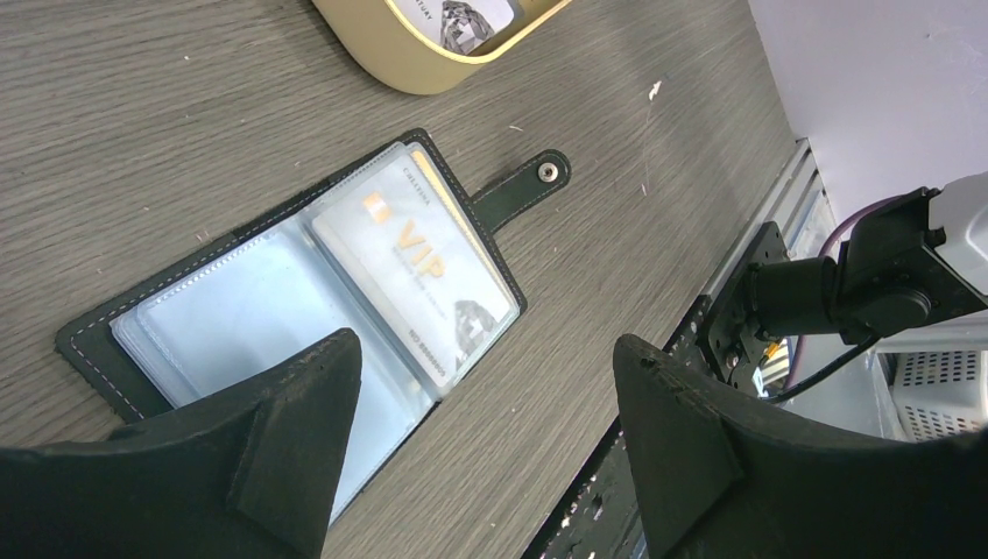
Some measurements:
To get to the beige tray located at (402, 58), what vertical direction in the photo does the white credit card located at (393, 227) need to move in?

Up

Tell me: which way should the gripper move sideways to line up with the beige tray located at (402, 58), left or right?

Left

Quick one: is the gripper right or left of the white credit card located at (393, 227) in the frame?

Right

